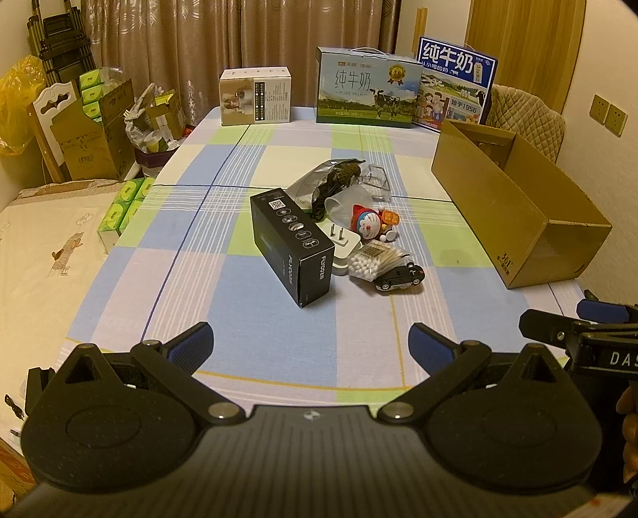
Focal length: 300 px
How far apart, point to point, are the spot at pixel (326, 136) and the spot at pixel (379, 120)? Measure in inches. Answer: 7.1 inches
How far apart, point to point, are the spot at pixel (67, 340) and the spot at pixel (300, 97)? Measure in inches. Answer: 64.9 inches
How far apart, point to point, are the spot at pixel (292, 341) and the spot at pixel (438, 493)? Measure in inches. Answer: 11.2 inches
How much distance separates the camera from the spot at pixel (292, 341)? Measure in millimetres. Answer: About 311 millimetres.
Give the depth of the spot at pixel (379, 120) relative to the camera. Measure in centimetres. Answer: It's 74.3 centimetres away.
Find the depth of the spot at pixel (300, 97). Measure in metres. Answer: I'd say 1.547 metres.
